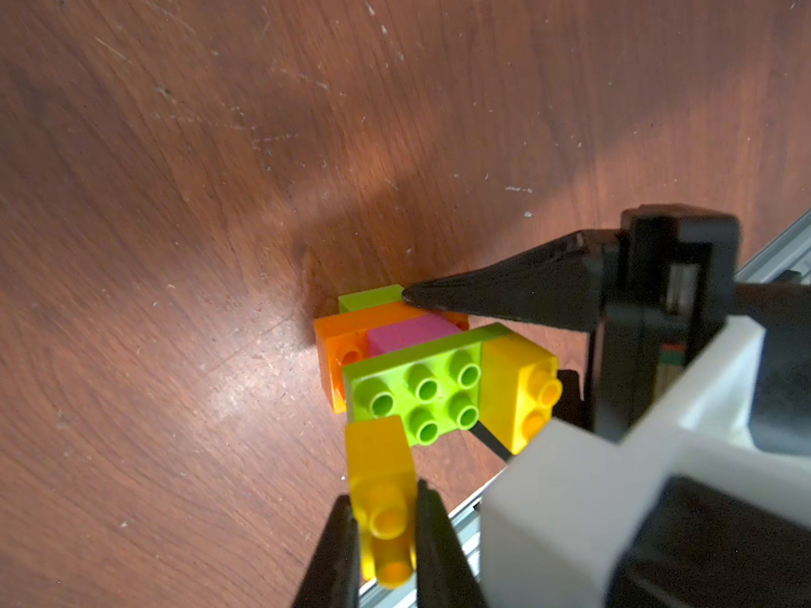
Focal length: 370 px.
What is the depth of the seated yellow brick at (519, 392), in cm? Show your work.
Actual size ≈ 2.7 cm
Opposite edges: (480, 391), (560, 395)
Size in pixels = sqrt((560 - 480)^2 + (395 - 391)^2) = 80 px
Depth = focal length * actual size / size in pixels = 370 * 2.7 / 80 = 12.5 cm
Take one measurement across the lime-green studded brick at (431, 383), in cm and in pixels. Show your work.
Actual size ≈ 3.4 cm
Opposite edges: (421, 344), (445, 432)
Size in pixels = sqrt((445 - 421)^2 + (432 - 344)^2) = 91 px
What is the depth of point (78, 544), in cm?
16.8
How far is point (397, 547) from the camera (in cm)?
8.1
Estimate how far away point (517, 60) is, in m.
0.173
